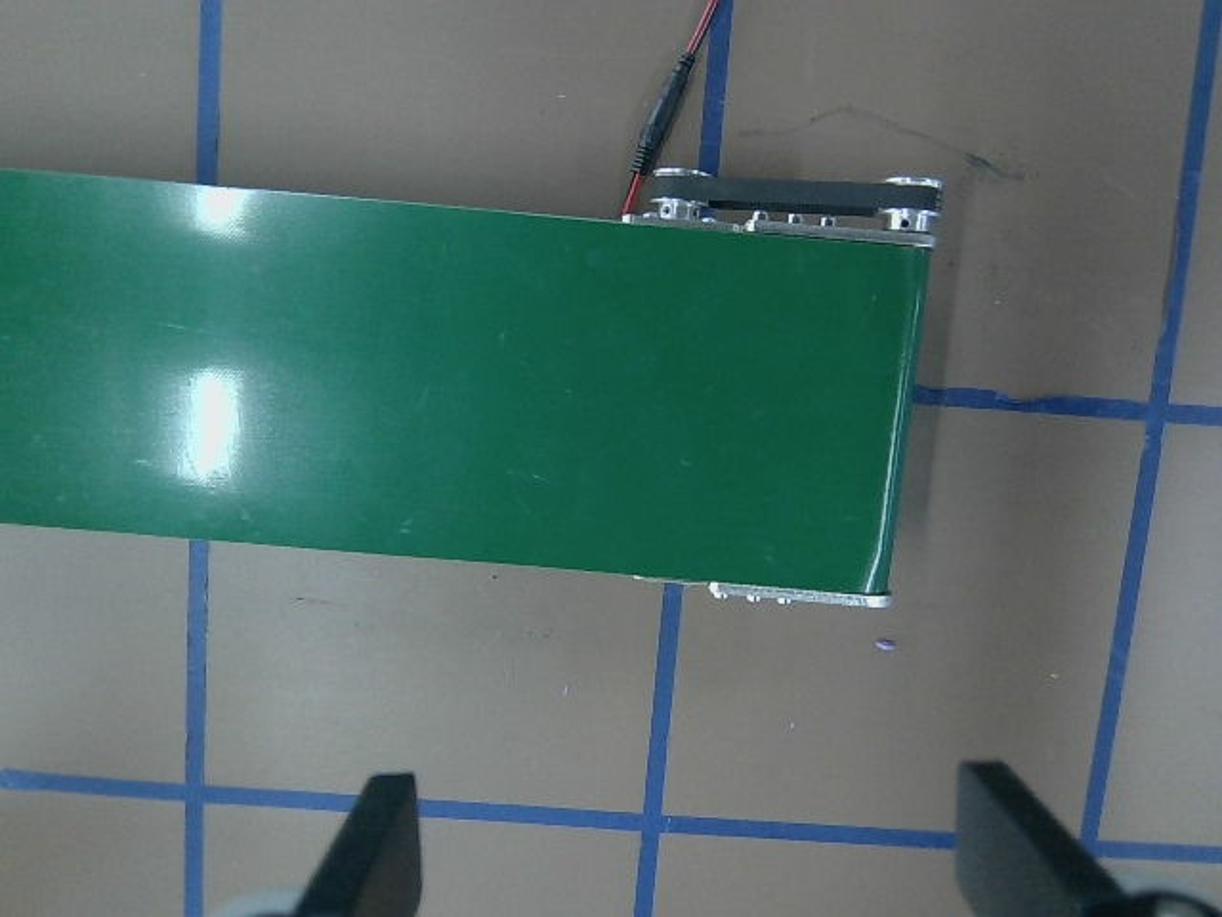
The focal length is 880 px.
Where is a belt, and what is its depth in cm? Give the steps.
Position in the image: (459, 363)
Opposite edges: (438, 556), (465, 211)
Span in pixels = √((465 − 438)² + (556 − 211)²) = 346 px
Actual span ≈ 14.7 cm
Distance from the camera = focal length × actual span ÷ span in pixels = 880 × 14.7 ÷ 346 = 37.4 cm
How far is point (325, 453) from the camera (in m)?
0.381
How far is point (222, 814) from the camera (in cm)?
47.3
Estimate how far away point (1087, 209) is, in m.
0.433
